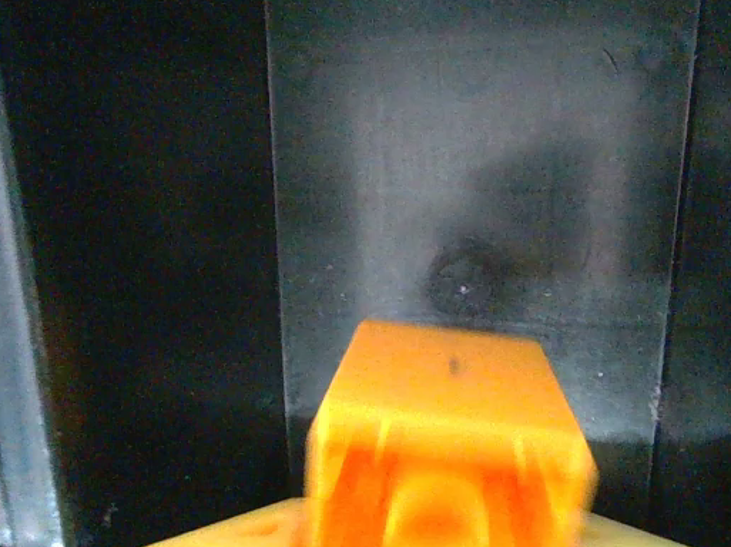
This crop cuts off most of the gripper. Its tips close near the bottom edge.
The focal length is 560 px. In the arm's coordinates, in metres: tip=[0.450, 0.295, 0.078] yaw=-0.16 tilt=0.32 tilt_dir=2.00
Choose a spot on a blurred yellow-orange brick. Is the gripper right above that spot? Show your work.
Blurred yellow-orange brick: pixel (442, 456)
Where the gripper would land: (425, 526)
Offset right in the picture: about 0.005 m
Offset up in the picture: about 0.020 m
Picture right, in the arm's axes = (cos(yaw), sin(yaw)) = (cos(-0.16), sin(-0.16)) = (0.987, -0.159)
Picture up, in the arm's axes = (-sin(yaw), cos(yaw)) = (0.159, 0.987)
Move = offset right * picture right + offset up * picture up = 0.005 * (0.987, -0.159) + 0.020 * (0.159, 0.987) = (0.008, 0.019) m
New position = tip + move = (0.450, 0.295) + (0.008, 0.019) = (0.458, 0.314) m
Length of the move = sqrt(0.008^2 + 0.019^2) = 0.021 m
Lined up (within 0.02 m)? 0.021 >= 0.02, so no
